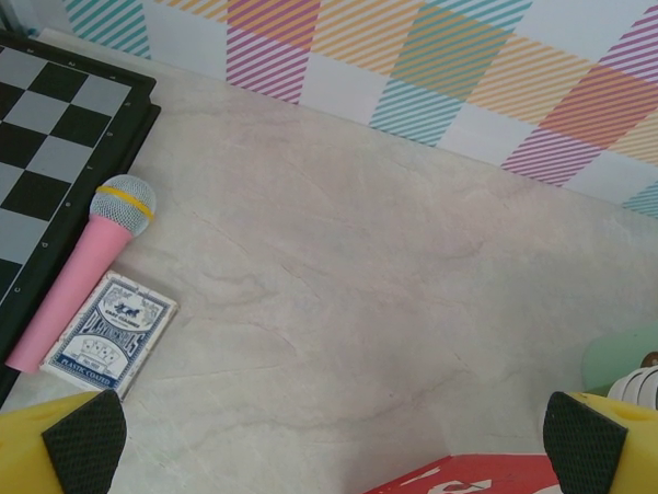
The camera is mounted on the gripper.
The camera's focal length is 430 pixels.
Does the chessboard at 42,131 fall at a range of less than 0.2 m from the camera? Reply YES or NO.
NO
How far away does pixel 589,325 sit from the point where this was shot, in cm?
I'd estimate 47.3 cm.
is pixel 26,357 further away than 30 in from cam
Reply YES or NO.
NO
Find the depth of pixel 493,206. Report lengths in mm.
Maybe 516 mm.
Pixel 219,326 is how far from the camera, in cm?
Somewhere near 38.4 cm.
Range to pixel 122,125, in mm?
Depth: 405 mm.
